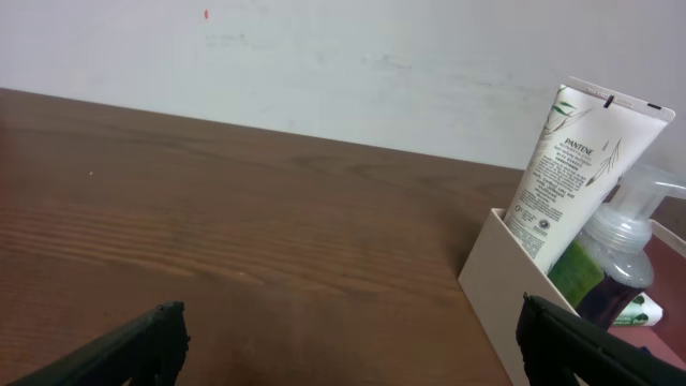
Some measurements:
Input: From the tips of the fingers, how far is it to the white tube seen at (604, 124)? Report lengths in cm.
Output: 24.3
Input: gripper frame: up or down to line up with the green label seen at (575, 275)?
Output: down
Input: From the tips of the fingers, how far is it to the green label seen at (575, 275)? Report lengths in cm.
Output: 26.2
